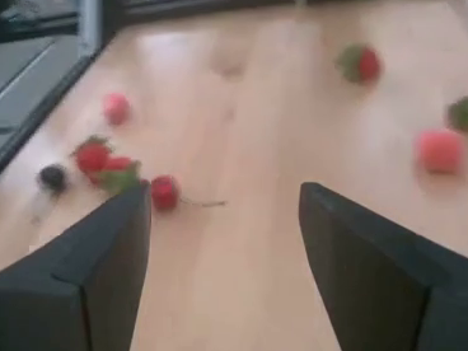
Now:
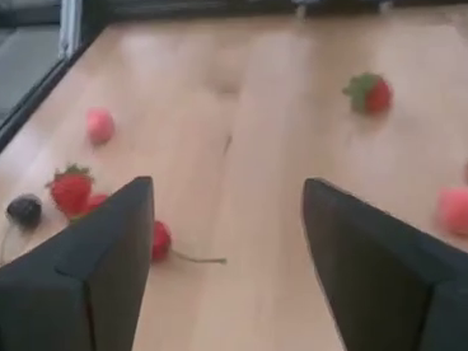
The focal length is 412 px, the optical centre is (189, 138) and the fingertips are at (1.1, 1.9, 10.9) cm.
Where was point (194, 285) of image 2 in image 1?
[198, 228]
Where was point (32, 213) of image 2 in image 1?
[59, 180]
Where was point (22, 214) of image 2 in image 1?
[51, 180]
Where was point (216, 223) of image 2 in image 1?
[220, 177]
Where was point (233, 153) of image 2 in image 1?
[235, 124]
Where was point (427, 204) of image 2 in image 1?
[409, 150]
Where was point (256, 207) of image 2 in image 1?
[255, 164]
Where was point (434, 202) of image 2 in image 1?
[413, 148]
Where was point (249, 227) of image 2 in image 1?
[249, 178]
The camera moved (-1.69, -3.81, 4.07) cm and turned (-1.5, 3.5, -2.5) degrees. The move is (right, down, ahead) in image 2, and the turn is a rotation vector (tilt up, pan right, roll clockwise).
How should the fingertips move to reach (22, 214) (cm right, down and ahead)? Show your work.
Match in image 1: (51, 180)
Lens distortion: small
With the camera's turn undone = (51, 180) rotated by (1.5, -3.5, 2.5) degrees = (21, 163)
Disparity in y = 163 - 214 = -51 px
Pixels from centre = 163 - 138 = 25 px
Depth = (focal length * move down - pixels from centre * move ahead) / disparity = (412 * (-3.81) - 25 * 4.07) / (-51) = (-1569.72 - 101.75) / (-51) = -1671.47 / (-51) = 32.8 cm
Right of the camera = (x - centre x) * depth / focal length = (22 - 189) * 32.8 / 412 = -13.3 cm
Down from the camera = (y - centre y) * depth / focal length = (214 - 138) * 32.8 / 412 = 6.1 cm
Offset = (right, down, depth) - fingertips = (-13.3, 6.1, 32.8) - (1.1, 1.9, 10.9) = (-14.4, 4.2, 21.9) cm
Would closing now pinch that exact spot? no
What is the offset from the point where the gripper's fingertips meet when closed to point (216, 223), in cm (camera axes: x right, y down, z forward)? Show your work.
Match in image 1: (220, 177)
Lens distortion: small
With the camera's turn undone = (220, 177) rotated by (1.5, -3.5, 2.5) degrees = (193, 167)
Disparity in y = 167 - 223 = -56 px
Pixels from centre = 167 - 138 = 29 px
Depth = (focal length * move down - pixels from centre * move ahead) / disparity = (412 * (-3.81) - 29 * 4.07) / (-56) = (-1569.72 - 118.03) / (-56) = -1687.75 / (-56) = 30.1 cm
Right of the camera = (x - centre x) * depth / focal length = (216 - 189) * 30.1 / 412 = 2.0 cm
Down from the camera = (y - centre y) * depth / focal length = (223 - 138) * 30.1 / 412 = 6.2 cm
Offset = (right, down, depth) - fingertips = (2.0, 6.2, 30.1) - (1.1, 1.9, 10.9) = (0.9, 4.3, 19.2) cm
Would closing now pinch that exact spot? no
